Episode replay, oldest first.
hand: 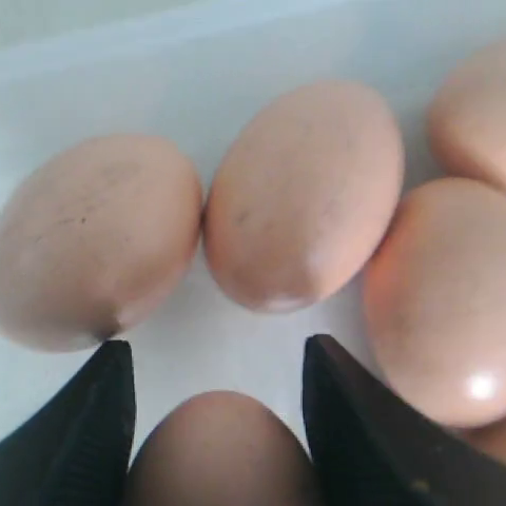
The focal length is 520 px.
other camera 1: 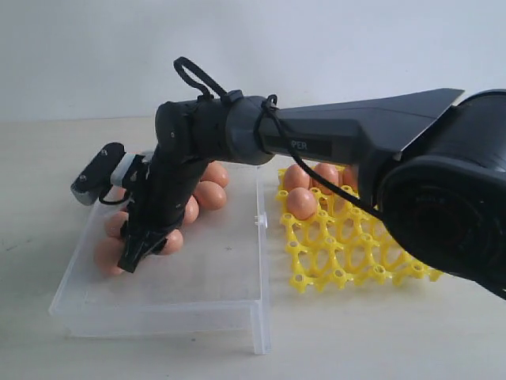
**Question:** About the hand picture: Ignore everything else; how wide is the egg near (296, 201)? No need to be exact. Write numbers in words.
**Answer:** four centimetres

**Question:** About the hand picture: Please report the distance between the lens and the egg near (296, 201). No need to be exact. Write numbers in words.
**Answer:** eleven centimetres

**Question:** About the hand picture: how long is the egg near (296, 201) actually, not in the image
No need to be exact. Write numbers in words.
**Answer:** six centimetres

